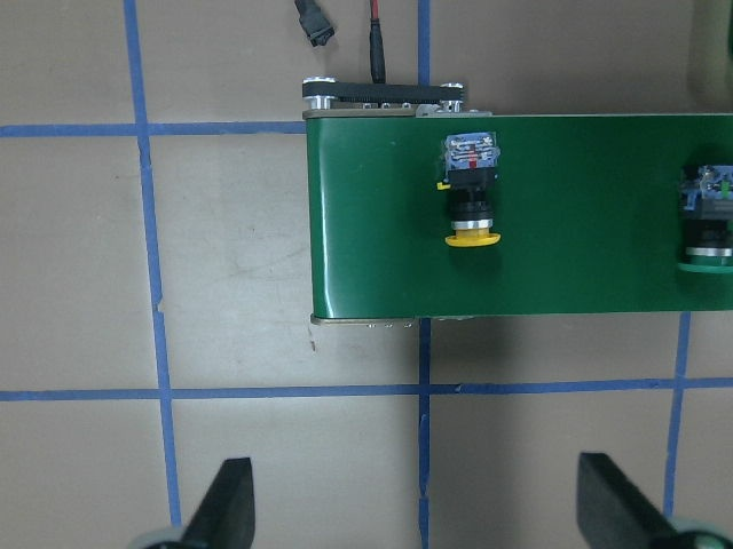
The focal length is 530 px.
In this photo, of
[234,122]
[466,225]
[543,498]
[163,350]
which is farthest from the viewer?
[543,498]

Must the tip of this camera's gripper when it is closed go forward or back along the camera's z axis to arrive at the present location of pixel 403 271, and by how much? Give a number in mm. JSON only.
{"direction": "forward", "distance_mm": 240}

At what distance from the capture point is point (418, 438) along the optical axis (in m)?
0.50

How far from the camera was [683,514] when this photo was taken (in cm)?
52.3

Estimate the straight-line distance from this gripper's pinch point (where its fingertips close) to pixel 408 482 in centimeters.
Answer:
37.9

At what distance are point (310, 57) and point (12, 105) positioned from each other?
0.832 feet

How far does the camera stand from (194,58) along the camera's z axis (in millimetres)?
438

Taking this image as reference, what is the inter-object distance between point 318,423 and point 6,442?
29.5 centimetres

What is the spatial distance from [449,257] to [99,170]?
0.31 m

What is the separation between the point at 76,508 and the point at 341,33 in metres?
0.50

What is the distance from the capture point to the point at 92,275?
469 mm

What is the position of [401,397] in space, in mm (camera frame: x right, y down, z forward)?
(30, 113, 495)

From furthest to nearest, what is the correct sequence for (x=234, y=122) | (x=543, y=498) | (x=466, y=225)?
(x=543, y=498)
(x=234, y=122)
(x=466, y=225)

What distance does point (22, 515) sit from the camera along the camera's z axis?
51.1 centimetres

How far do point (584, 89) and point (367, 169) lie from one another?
0.686 feet

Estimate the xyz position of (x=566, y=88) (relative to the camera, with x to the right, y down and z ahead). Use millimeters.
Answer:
(166, -159, 447)

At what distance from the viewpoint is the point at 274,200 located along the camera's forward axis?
0.46 metres

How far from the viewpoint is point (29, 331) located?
0.48 meters

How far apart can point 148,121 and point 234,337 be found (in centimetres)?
20.0

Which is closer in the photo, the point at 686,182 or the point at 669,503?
the point at 686,182

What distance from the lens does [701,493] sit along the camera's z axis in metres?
0.52

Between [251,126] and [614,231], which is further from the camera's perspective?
[251,126]

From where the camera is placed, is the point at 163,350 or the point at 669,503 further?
the point at 669,503

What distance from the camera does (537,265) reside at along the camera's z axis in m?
0.40

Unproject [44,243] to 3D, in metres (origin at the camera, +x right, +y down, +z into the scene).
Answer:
(-0.285, -0.029, 0.464)

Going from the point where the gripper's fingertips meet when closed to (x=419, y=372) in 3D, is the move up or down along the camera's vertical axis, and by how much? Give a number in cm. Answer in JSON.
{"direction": "down", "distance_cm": 3.1}

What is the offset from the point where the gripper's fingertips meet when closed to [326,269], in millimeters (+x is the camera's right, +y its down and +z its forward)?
(-45, -63, 239)
